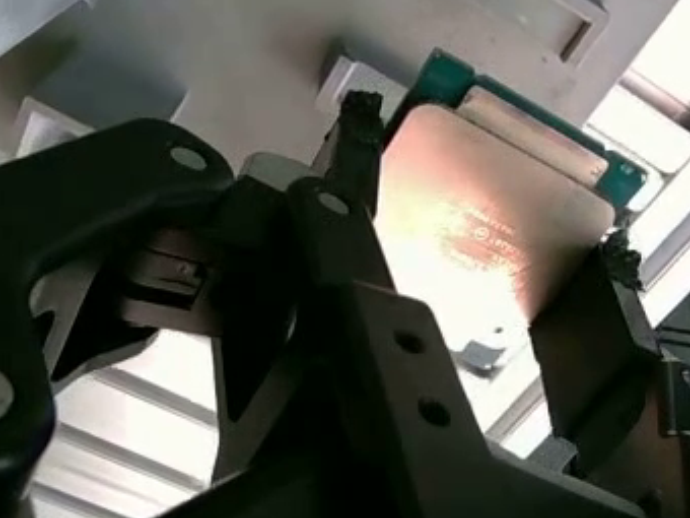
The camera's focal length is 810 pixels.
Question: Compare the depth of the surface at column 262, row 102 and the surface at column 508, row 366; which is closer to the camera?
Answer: the surface at column 262, row 102

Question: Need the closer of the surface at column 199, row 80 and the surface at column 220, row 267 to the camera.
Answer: the surface at column 220, row 267

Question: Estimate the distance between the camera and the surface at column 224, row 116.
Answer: 25.1 cm

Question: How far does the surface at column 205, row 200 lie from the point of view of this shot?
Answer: 10.4 cm

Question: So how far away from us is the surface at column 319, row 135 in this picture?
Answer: 25.2 cm

